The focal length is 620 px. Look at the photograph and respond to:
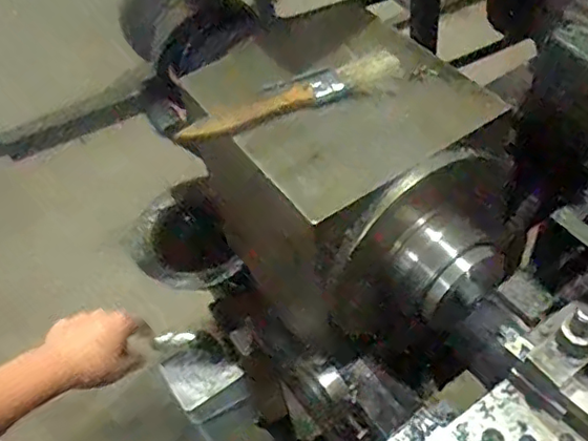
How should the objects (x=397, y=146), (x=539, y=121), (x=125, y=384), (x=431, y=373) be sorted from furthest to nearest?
1. (x=125, y=384)
2. (x=539, y=121)
3. (x=431, y=373)
4. (x=397, y=146)

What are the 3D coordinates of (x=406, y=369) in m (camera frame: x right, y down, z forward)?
(0.088, 0.115, 0.474)

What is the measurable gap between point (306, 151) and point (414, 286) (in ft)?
0.355

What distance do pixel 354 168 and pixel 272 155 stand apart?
0.059 m

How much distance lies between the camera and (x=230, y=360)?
715mm

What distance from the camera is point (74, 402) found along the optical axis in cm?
125.2

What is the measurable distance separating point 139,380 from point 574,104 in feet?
3.347

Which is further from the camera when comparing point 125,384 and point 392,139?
point 125,384

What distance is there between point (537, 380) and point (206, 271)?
1.322 ft

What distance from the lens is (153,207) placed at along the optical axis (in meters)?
0.756

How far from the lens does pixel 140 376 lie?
128.9cm

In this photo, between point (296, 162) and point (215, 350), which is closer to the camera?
point (296, 162)

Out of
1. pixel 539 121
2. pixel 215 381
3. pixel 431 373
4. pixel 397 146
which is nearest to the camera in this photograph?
pixel 397 146

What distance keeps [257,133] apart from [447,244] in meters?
0.142

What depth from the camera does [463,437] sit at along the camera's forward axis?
35.9 centimetres

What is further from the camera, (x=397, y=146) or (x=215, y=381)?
(x=215, y=381)

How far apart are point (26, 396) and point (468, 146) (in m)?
0.398

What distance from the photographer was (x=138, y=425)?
1286mm

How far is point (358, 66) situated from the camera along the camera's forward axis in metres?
0.426

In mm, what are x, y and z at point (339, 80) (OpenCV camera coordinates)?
(31, -95, 423)

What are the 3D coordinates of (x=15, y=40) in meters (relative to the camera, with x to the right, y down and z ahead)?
(-0.218, -0.141, 0.511)

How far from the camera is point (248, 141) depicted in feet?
1.354

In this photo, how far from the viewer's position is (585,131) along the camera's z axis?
1.842 ft
